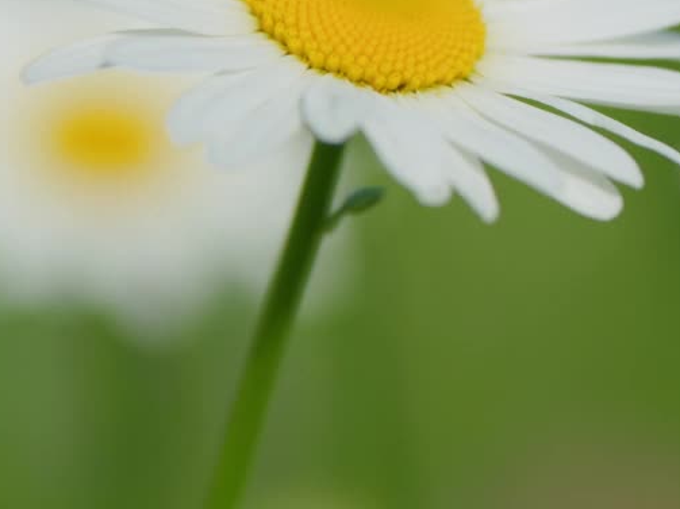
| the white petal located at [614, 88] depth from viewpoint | 6.9 inches |
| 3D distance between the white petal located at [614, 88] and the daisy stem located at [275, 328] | 1.1 inches |
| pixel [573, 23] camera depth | 7.4 inches |
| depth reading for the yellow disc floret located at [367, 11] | 7.0 inches |
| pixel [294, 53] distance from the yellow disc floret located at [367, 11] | 0.2 inches |
